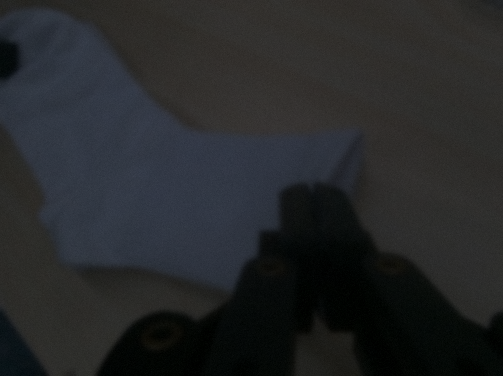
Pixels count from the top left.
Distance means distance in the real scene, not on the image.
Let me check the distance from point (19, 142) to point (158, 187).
10.8 cm.
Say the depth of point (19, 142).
21.8 cm.
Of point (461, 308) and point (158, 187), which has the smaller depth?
Point (461, 308).
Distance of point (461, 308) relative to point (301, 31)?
15.5 cm.
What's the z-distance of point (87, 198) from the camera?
18.2 cm.
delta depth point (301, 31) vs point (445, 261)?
5.7 cm.
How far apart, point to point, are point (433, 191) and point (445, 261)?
2.9 cm.
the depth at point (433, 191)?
13.8 cm.
